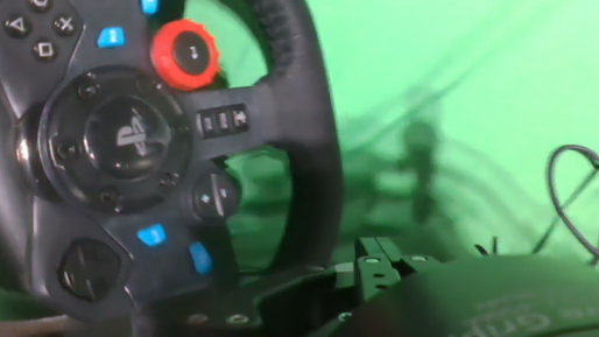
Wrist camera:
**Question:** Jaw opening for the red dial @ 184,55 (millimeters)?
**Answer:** 34

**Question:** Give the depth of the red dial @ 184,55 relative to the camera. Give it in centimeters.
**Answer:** 26

